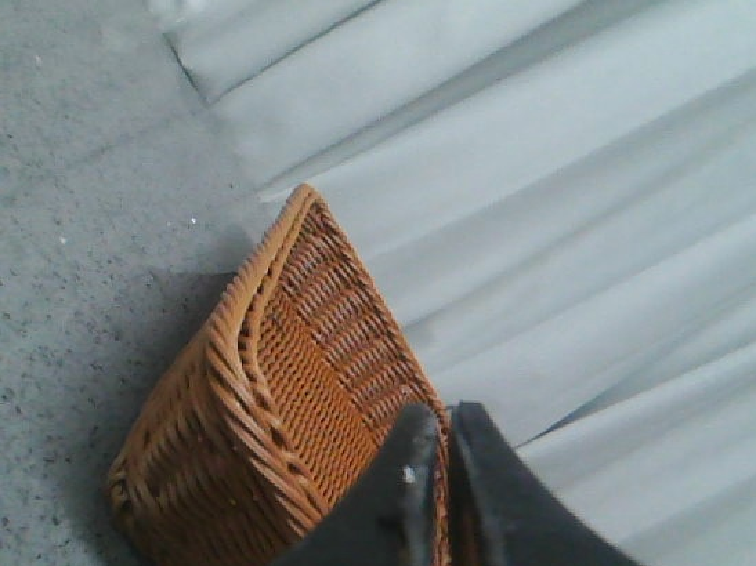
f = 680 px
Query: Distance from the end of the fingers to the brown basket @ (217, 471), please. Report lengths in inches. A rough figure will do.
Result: 4 in away.
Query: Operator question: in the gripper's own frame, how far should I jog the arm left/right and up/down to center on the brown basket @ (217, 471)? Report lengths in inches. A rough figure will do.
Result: Go 3 in to the left and 2 in down.
